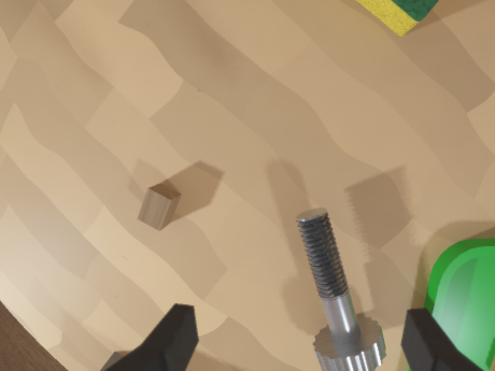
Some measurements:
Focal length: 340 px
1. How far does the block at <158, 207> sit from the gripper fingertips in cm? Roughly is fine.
13
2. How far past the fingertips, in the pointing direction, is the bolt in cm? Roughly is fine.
8
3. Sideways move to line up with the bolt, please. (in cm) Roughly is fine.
2 to the right
